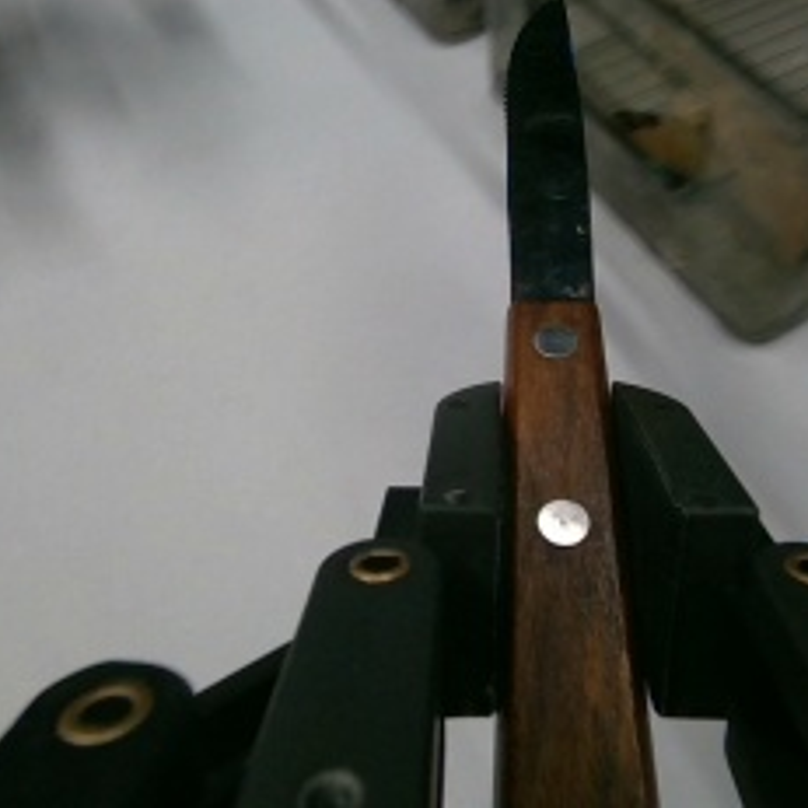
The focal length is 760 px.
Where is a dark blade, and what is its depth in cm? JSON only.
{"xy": [547, 225], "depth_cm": 12.0}
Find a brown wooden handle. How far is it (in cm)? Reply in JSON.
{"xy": [575, 722], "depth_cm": 6.7}
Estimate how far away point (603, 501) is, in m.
0.081
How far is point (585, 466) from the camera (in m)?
0.085
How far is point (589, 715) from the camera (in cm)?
6.7
